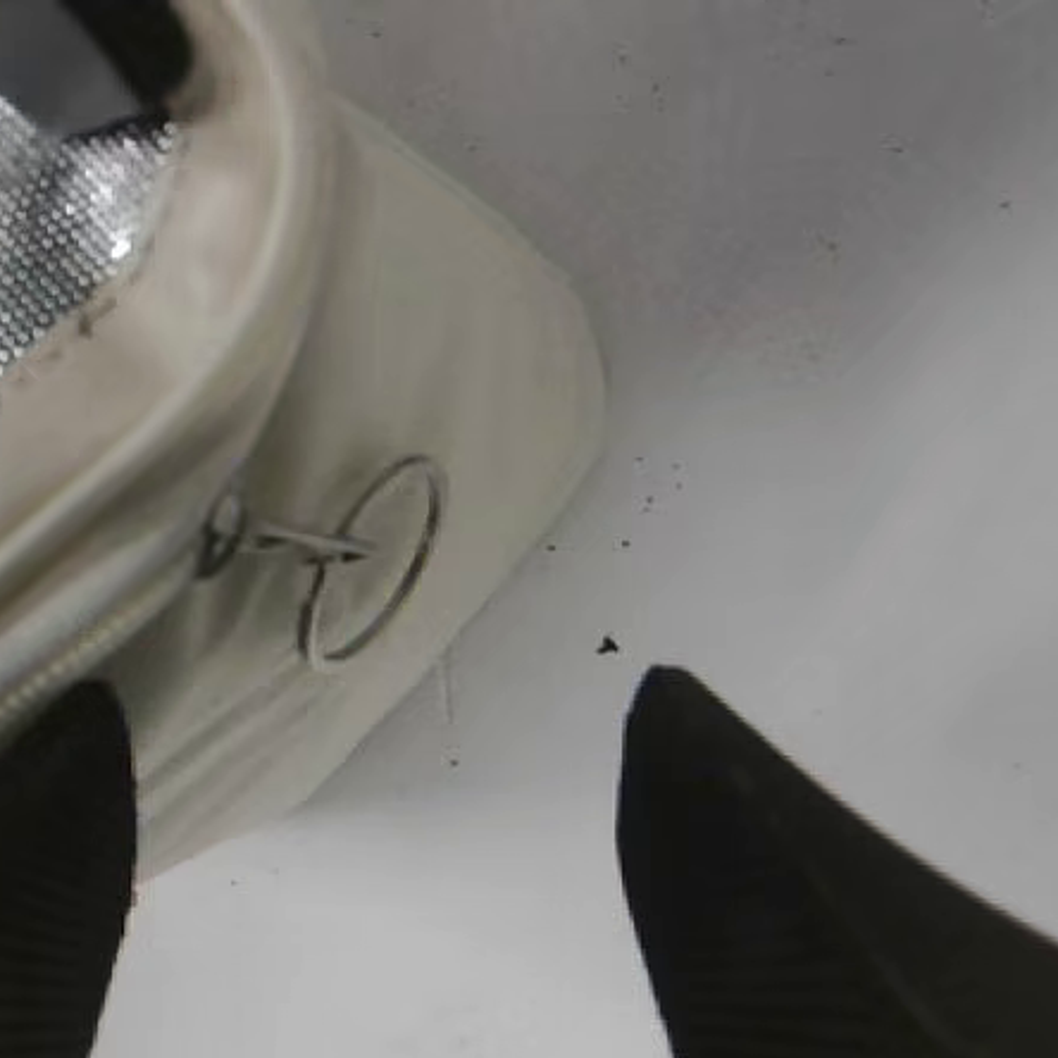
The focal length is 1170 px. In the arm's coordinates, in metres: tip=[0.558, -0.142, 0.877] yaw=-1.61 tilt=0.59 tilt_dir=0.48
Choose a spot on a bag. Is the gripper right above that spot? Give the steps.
Bag: pixel (184, 403)
Where the gripper would land: (527, 710)
Offset right in the image: about -0.013 m
Offset up in the image: about 0.037 m
Image right, in the arm's axes = (cos(yaw), sin(yaw)) = (cos(-1.61), sin(-1.61)) = (-0.039, -0.999)
Image up, in the arm's axes = (-sin(yaw), cos(yaw)) = (0.999, -0.039)
Move = offset right * image right + offset up * image up = -0.013 * (-0.039, -0.999) + 0.037 * (0.999, -0.039) = (0.037, 0.012) m
New position = tip + move = (0.558, -0.142) + (0.037, 0.012) = (0.595, -0.130) m
Length of the move = sqrt(0.037^2 + 0.012^2) = 0.039 m
Lined up (within 0.02 m)? 0.039 >= 0.02, so no
